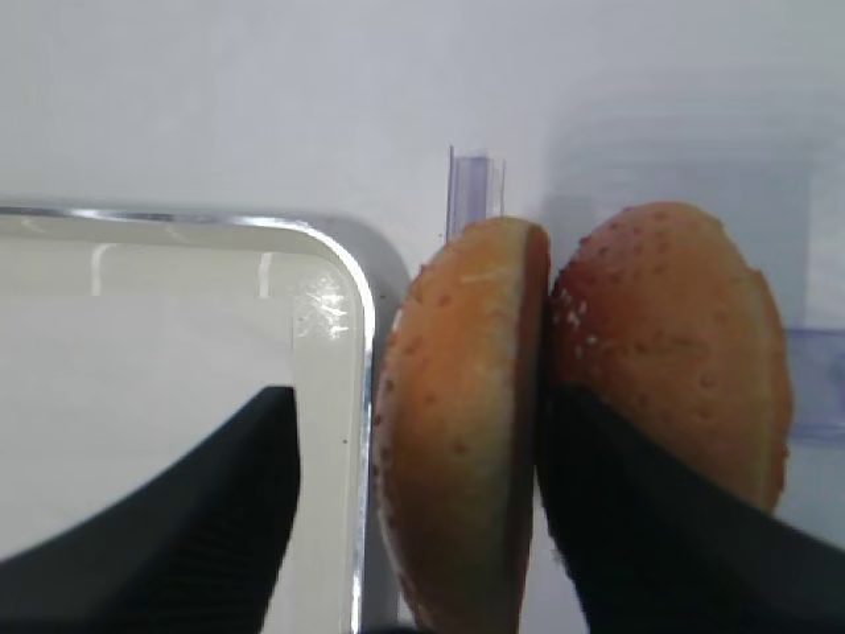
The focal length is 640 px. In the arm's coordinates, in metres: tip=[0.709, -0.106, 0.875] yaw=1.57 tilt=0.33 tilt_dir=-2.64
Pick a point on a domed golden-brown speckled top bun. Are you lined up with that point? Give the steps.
Domed golden-brown speckled top bun: pixel (453, 465)
Where the gripper would land: (424, 428)
Gap right in the image ~ 0.009 m
Gap up in the image ~ 0.002 m
Image right, in the arm's axes = (cos(yaw), sin(yaw)) = (cos(1.57), sin(1.57)) = (0.001, 1.000)
Image up, in the arm's axes = (-sin(yaw), cos(yaw)) = (-1.000, 0.001)
Move = gap right * image right + gap up * image up = 0.009 * (0.001, 1.000) + 0.002 * (-1.000, 0.001) = (-0.002, 0.009) m
Target = tip + move = (0.709, -0.106) + (-0.002, 0.009) = (0.707, -0.097) m
Length of the move = sqrt((-0.002)**2 + 0.009**2) = 0.009 m
Lined up (within 0.02 m)? 0.009 < 0.02, so yes
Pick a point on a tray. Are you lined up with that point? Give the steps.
Tray: pixel (148, 322)
Where the gripper would land: (424, 428)
Gap right in the image ~ -0.108 m
Gap up in the image ~ 0.007 m
Image right, in the arm's axes = (cos(yaw), sin(yaw)) = (cos(1.57), sin(1.57)) = (0.001, 1.000)
Image up, in the arm's axes = (-sin(yaw), cos(yaw)) = (-1.000, 0.001)
Move = gap right * image right + gap up * image up = -0.108 * (0.001, 1.000) + 0.007 * (-1.000, 0.001) = (-0.007, -0.108) m
Target = tip + move = (0.709, -0.106) + (-0.007, -0.108) = (0.702, -0.214) m
Length of the move = sqrt((-0.007)**2 + (-0.108)**2) = 0.108 m
Lined up (within 0.02 m)? 0.108 >= 0.02, so no
